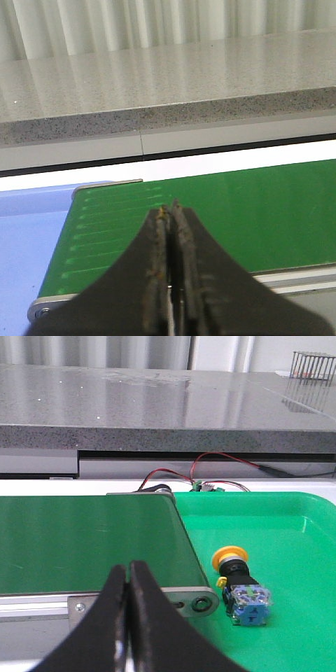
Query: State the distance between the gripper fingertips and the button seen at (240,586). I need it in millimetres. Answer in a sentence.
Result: Measured from the fingertips, the button seen at (240,586) is 237 mm away.
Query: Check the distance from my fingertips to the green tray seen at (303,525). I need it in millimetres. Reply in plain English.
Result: Straight-line range from the fingertips to the green tray seen at (303,525): 427 mm.
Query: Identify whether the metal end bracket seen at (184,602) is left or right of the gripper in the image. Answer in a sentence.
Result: Compared with the jaws, the metal end bracket seen at (184,602) is off to the right.
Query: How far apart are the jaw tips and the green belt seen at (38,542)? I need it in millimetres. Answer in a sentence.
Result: From the end effector fingertips to the green belt seen at (38,542) it is 211 mm.
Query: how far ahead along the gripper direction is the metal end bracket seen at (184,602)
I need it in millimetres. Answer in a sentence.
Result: Moving straight along its axis, the tool tip reaches the level of the metal end bracket seen at (184,602) after 122 mm.
